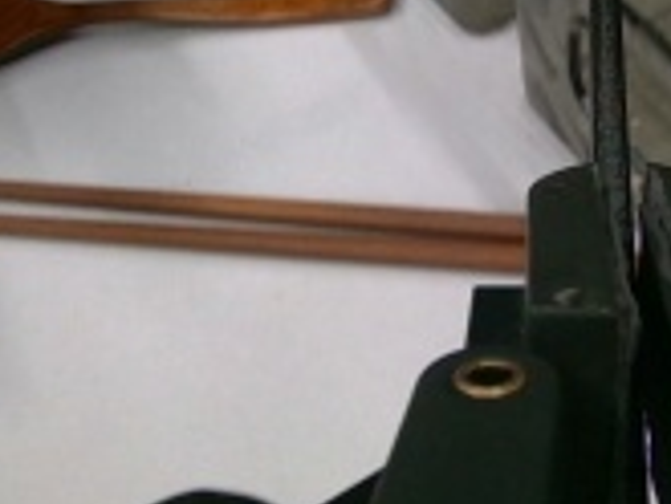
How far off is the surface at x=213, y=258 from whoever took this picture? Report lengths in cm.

The depth is 26.1 cm.

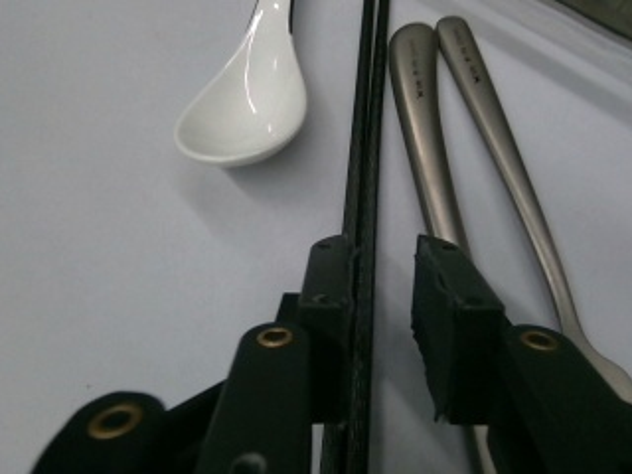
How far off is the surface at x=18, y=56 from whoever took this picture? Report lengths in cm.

The depth is 19.9 cm.

